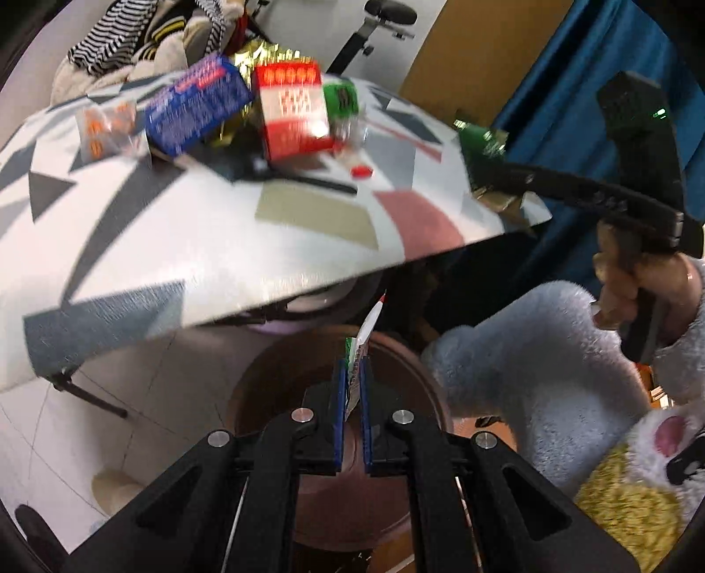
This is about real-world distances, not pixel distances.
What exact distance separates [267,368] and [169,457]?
15.89 inches

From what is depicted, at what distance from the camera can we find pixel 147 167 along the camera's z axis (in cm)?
15.6

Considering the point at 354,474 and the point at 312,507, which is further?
the point at 354,474

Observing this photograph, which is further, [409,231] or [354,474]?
[354,474]

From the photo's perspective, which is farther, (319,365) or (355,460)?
(355,460)

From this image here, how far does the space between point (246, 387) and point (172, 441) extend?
0.389 metres

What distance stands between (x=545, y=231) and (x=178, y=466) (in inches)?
24.15

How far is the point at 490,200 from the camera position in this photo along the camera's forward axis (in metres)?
0.161

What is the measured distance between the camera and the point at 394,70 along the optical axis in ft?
3.120

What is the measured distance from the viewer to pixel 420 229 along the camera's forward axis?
0.219 meters

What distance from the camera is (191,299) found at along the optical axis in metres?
0.123

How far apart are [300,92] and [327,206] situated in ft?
0.335

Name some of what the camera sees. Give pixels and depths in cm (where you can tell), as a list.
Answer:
- brown bin (414, 366): 32.4 cm
- thin white wrapper (364, 348)

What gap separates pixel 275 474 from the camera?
54 mm

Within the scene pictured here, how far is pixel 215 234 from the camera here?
145 millimetres

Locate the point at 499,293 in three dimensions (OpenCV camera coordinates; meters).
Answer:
(0.362, 0.001, 0.594)

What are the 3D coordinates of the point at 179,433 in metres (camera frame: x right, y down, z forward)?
(-0.361, 0.297, 0.432)

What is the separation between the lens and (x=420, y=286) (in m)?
0.834
